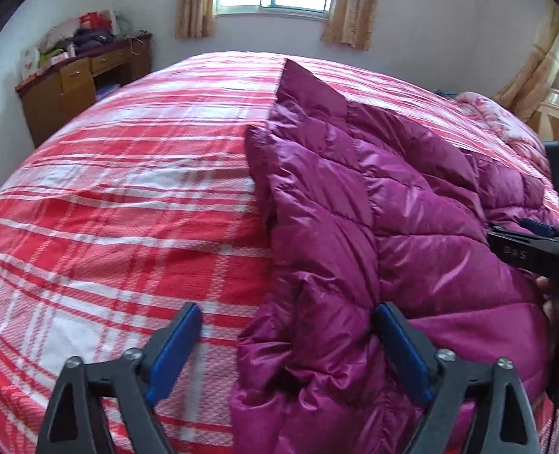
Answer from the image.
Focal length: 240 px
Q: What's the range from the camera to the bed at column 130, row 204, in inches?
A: 6.5
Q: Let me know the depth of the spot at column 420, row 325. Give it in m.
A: 0.092
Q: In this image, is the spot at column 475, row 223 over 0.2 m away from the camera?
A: No
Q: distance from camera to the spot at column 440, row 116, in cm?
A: 51.6
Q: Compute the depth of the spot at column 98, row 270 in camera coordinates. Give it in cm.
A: 12.0
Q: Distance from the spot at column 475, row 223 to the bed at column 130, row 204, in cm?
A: 25.4
